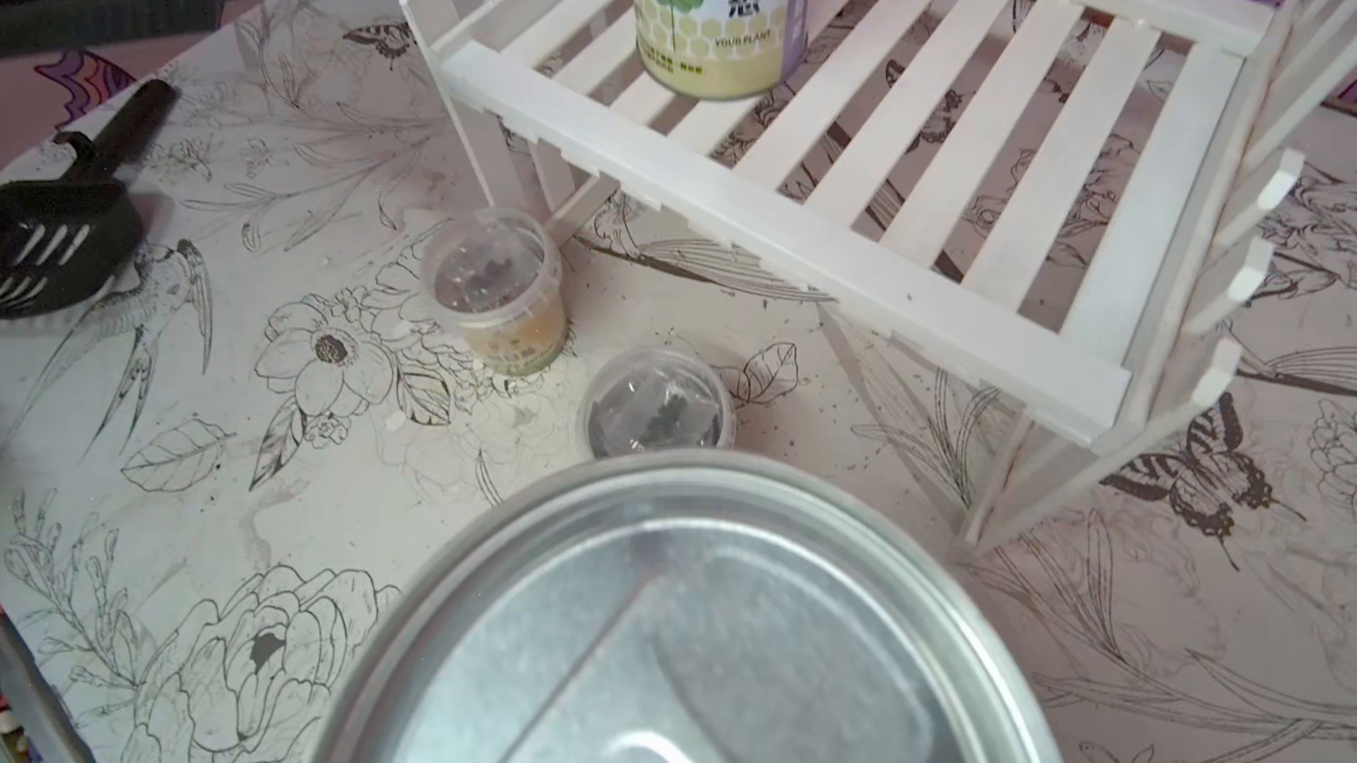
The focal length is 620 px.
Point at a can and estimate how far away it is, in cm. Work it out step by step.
Location: (689, 708)
Opposite edges: (339, 688), (1028, 688)
Size in pixels = 1028 - 339 = 689 px
Real size ~ 7.0 cm
Distance from the camera = focal length * real size / size in pixels = 620 * 7.0 / 689 = 6.3 cm
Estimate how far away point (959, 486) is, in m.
0.311
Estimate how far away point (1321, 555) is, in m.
0.288
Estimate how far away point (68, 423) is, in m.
0.354
